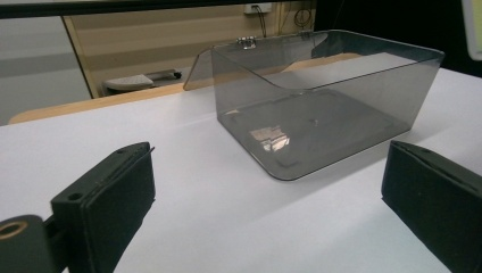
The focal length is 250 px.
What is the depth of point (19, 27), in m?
1.005
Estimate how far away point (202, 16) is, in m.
1.368
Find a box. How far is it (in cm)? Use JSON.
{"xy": [320, 92], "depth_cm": 19.7}
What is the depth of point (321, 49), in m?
0.397
